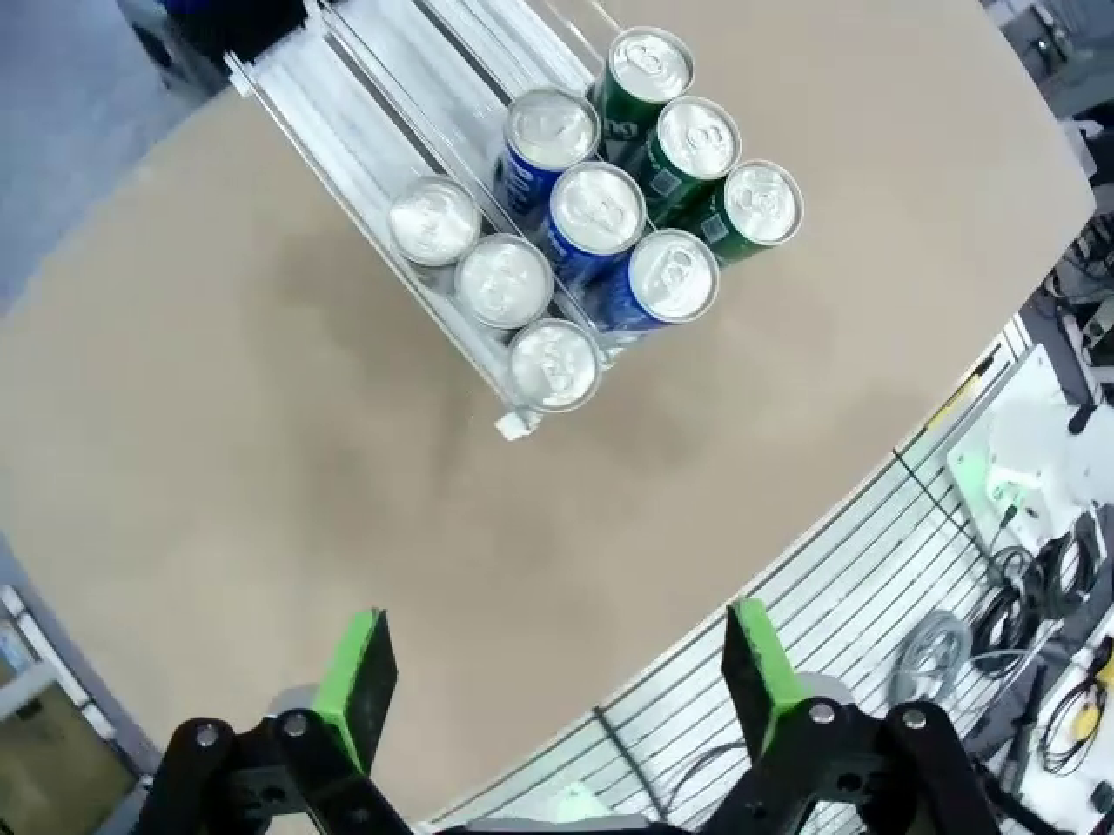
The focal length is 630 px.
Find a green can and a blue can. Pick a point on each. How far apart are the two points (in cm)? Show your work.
Green can: pixel (648, 70), depth: about 32.3 cm
Blue can: pixel (667, 286), depth: about 33.2 cm
Offset in the image plane: about 13.0 cm
Depth offset = 33.2 - 32.3 = 0.9 cm
Distance = sqrt(offset in the image plane^2 + depth offset^2) = sqrt(13.0^2 + 0.9^2) = 13.0 cm
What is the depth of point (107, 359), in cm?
42.0
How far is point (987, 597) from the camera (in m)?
0.693
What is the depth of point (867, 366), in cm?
50.5
